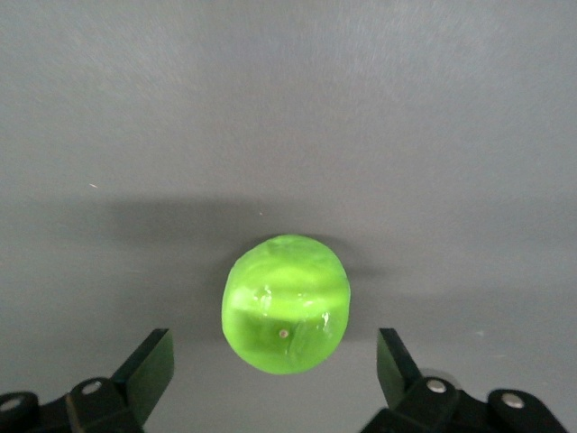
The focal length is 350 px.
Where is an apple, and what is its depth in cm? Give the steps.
Position in the image: (286, 303)
Edges: (222, 304), (349, 304)
Apparent size = 349 − 222 = 127 px
True size ≈ 6.7 cm
Distance = focal length × true size / apparent size = 350 × 6.7 / 127 = 18.5 cm
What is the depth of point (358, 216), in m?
0.230
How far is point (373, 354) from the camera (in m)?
0.255
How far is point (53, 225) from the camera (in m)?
0.235
